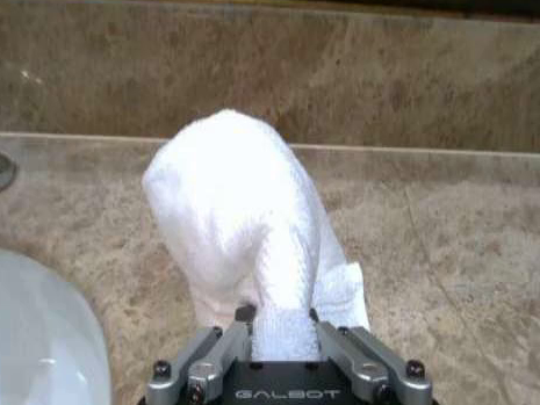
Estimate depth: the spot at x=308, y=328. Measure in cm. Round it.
Looks like 16 centimeters.

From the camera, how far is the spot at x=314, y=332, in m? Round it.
The camera is 0.16 meters from the spot at x=314, y=332.

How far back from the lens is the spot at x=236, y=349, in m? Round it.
Close to 0.15 meters.

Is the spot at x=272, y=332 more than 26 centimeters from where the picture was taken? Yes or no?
no

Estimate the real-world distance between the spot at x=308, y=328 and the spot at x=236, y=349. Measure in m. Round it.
It comes to 0.03 meters.

